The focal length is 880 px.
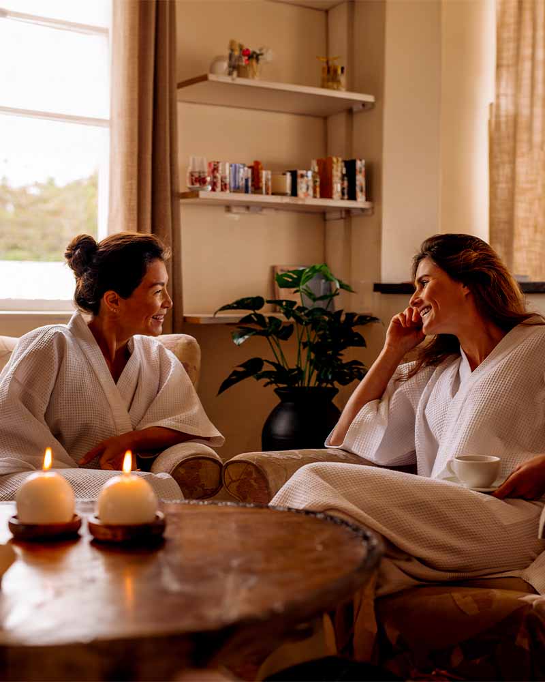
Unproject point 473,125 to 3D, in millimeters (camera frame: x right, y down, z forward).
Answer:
(1090, -1167, 4754)

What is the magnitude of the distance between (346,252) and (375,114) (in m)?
0.70

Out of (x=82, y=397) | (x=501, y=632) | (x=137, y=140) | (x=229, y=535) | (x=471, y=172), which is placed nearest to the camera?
(x=229, y=535)

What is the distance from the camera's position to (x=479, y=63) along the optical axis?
4754 mm

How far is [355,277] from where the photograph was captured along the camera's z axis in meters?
4.48

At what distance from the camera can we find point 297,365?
3.86 m

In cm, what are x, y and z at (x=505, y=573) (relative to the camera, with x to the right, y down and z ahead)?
(50, 49, 187)

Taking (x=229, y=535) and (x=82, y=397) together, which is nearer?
(x=229, y=535)

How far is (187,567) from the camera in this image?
47.0 inches

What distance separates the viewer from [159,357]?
9.32 feet

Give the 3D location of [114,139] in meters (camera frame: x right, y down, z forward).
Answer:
(-0.67, -0.85, 3.71)

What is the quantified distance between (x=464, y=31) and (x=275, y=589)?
424 cm

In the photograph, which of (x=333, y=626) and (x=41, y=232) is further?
(x=41, y=232)

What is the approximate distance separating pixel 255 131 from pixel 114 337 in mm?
2001

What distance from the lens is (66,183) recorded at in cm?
397

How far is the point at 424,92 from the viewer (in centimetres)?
438

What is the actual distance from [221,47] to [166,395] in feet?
7.15

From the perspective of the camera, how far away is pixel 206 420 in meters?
2.74

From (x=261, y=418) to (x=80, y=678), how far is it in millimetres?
3424

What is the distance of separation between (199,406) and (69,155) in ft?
5.67

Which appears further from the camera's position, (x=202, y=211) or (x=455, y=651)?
(x=202, y=211)

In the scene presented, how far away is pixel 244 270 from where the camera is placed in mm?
4359

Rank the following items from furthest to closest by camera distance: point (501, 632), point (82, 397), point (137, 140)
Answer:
point (137, 140)
point (82, 397)
point (501, 632)
